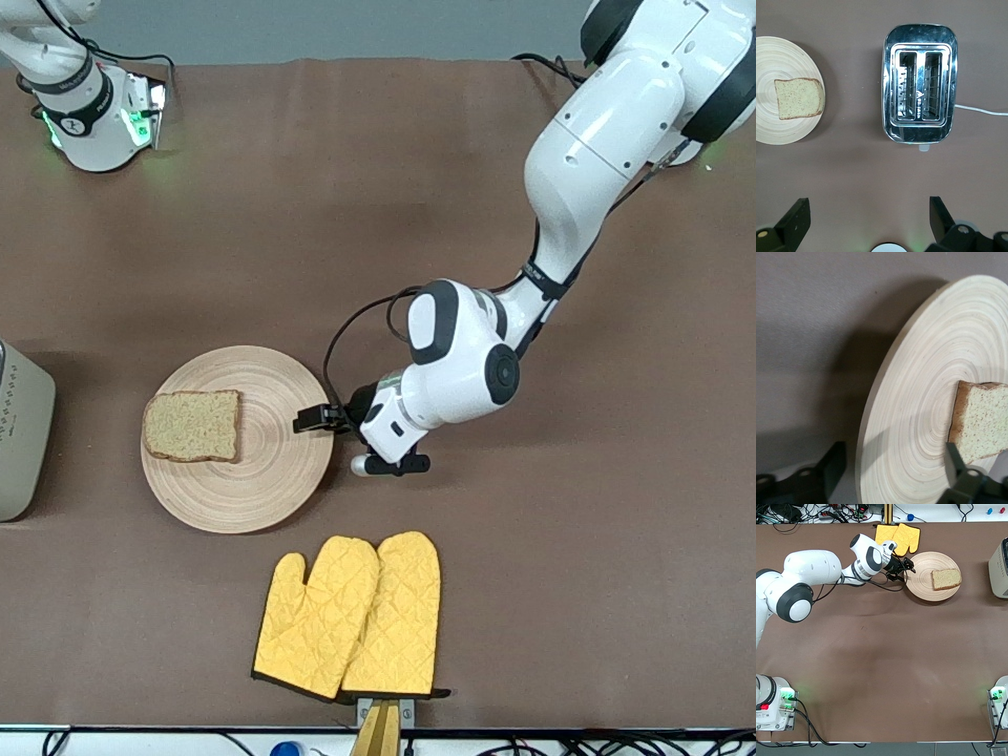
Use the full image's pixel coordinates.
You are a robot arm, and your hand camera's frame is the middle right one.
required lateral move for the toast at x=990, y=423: right
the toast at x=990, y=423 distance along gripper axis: 0.117 meters
